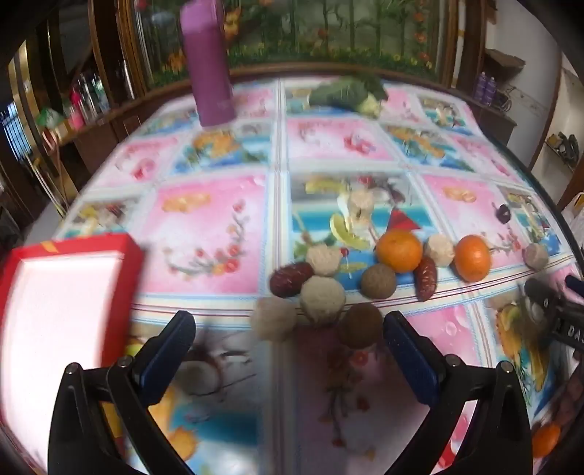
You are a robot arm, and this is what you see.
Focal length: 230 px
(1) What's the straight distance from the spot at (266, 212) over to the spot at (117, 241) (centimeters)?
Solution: 12.8
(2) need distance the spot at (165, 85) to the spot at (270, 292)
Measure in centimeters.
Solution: 140.0
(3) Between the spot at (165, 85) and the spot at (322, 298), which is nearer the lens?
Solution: spot at (322, 298)
